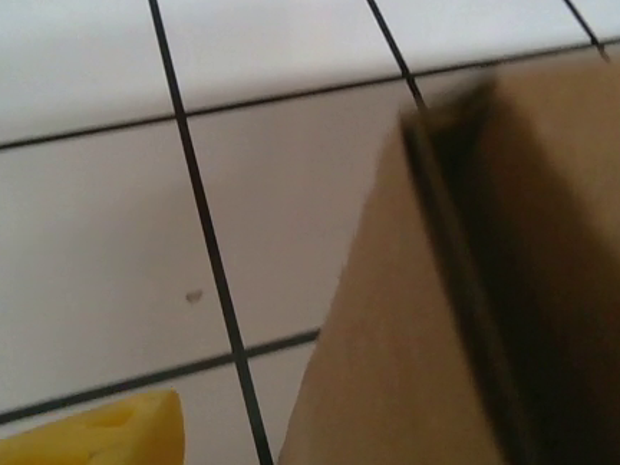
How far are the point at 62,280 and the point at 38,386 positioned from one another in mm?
35

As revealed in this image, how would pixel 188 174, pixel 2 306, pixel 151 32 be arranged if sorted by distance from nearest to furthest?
pixel 2 306, pixel 188 174, pixel 151 32

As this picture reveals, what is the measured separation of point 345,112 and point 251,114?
0.127 feet

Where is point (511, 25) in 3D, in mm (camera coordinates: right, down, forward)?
(97, -99, 268)

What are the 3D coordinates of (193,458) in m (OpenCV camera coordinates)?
(-0.035, 0.067, 0.170)

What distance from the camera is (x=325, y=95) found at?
23.8 centimetres

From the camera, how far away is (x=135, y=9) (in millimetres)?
249

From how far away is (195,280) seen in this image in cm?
19.5

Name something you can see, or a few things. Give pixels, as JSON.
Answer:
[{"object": "raised cardboard wall", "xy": [596, 296]}]

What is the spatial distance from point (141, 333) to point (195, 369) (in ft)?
0.071

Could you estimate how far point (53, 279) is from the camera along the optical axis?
19.0 centimetres

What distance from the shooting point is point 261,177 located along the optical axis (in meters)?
0.216

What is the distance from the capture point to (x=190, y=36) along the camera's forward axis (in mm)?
245

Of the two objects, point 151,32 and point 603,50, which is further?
point 603,50

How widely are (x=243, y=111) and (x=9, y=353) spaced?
0.122 metres

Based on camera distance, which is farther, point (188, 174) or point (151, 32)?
point (151, 32)

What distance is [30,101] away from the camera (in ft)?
0.728

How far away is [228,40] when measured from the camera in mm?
246
